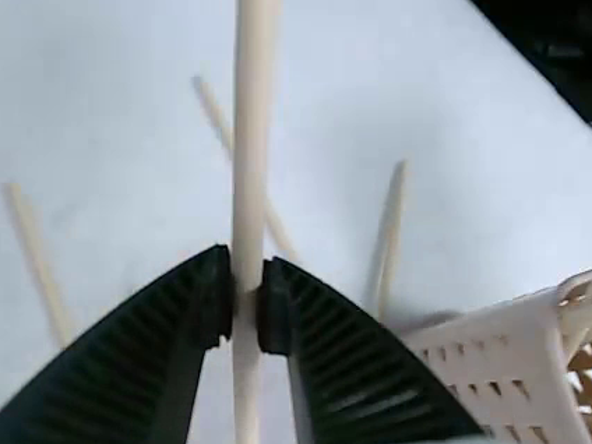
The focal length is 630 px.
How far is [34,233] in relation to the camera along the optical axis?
0.312m

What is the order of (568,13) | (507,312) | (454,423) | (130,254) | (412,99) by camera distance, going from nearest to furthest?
(454,423), (507,312), (130,254), (412,99), (568,13)

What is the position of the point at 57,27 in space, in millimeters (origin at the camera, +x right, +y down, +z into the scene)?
(-132, -108, 342)

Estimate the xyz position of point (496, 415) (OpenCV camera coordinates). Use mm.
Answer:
(74, 72, 240)

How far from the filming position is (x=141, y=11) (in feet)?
1.174

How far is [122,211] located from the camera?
327 mm

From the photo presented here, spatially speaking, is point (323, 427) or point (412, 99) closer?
point (323, 427)

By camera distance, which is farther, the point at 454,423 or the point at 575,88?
the point at 575,88

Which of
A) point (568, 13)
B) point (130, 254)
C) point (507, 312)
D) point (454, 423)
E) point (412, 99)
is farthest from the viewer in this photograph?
point (568, 13)

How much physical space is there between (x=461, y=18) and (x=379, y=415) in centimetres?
38.0

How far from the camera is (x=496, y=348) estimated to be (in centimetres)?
23.2

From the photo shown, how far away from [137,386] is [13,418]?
0.68 inches

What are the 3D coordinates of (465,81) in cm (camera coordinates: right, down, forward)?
(11.0, -9.1, 40.7)

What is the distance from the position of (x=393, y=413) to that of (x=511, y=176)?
33.4 cm

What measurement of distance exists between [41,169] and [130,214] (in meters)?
0.051

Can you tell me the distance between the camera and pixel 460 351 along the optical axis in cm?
25.8

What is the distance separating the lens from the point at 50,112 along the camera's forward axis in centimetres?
32.9

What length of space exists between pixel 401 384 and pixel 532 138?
350 mm

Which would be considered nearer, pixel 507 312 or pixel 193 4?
pixel 507 312

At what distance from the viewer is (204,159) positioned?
0.346 m

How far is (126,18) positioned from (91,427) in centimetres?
31.2

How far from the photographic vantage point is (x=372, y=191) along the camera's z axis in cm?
36.9

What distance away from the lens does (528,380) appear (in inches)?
8.48
